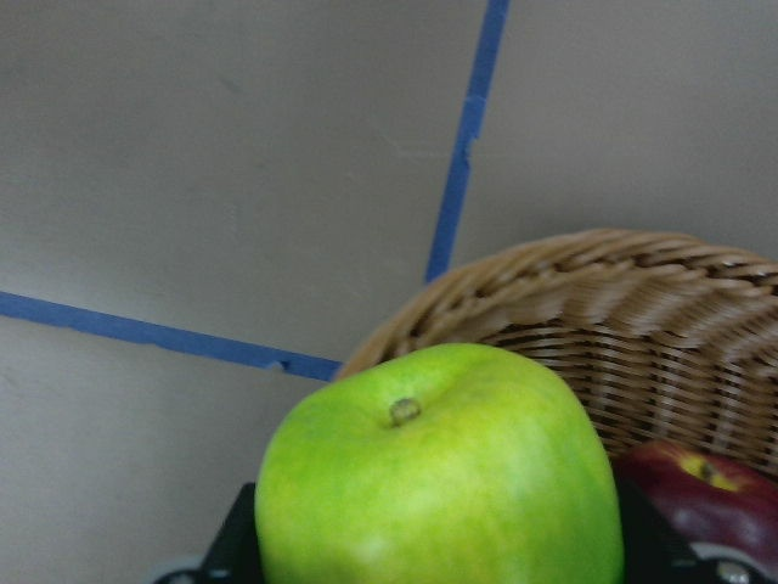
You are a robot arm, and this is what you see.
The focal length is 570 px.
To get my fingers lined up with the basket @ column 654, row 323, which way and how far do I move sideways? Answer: Right: 9.9 cm
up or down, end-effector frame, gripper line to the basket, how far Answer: Up: 3.6 cm
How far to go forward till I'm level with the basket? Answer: 8.3 cm
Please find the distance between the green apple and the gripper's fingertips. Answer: 5.4 cm
